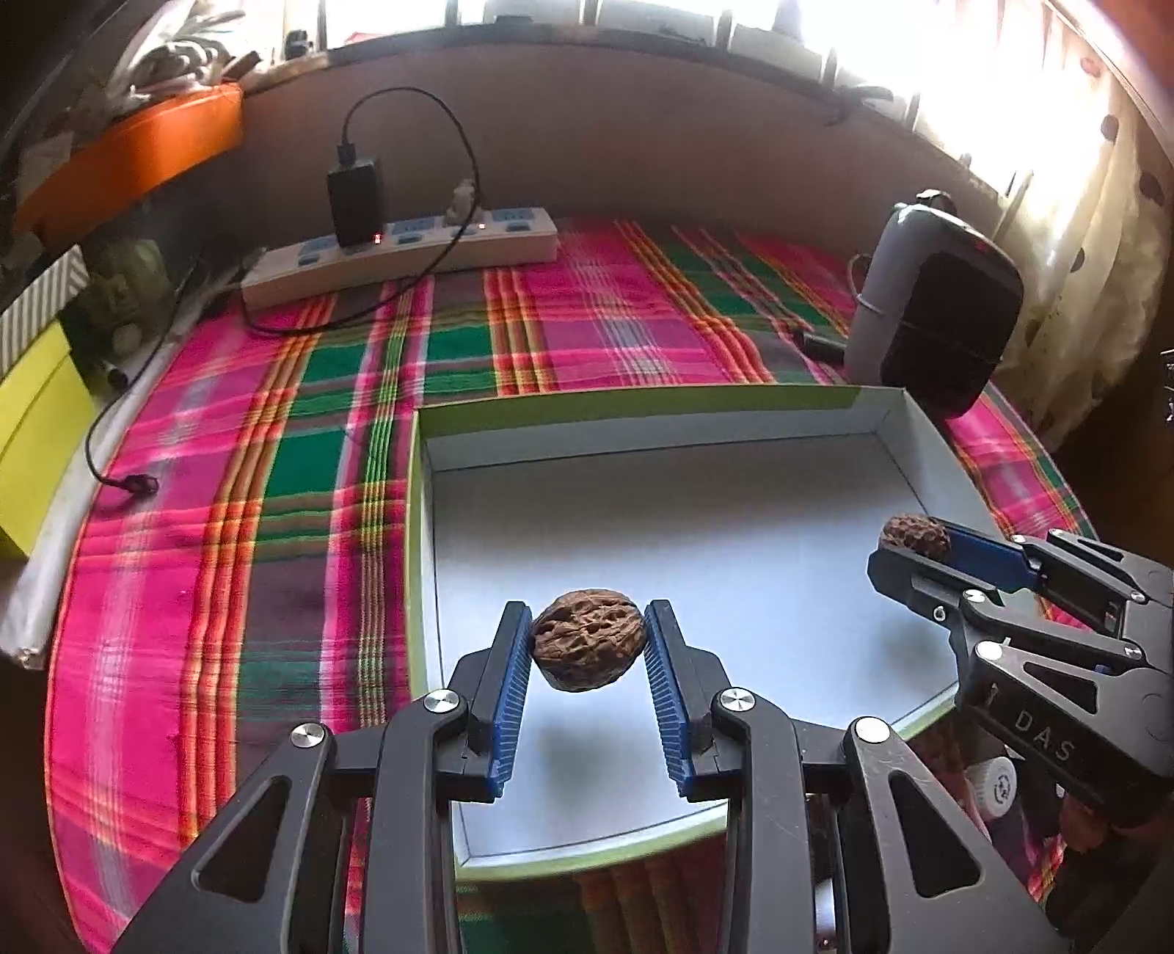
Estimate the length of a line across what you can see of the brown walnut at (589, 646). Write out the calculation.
True span ≈ 2.6 cm
Endpoints: (578, 590), (598, 689)
Span in pixels = √((598 − 578)² + (689 − 590)²) = 101 px
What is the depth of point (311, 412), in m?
0.196
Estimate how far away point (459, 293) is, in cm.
27.4
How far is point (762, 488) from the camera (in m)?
0.187
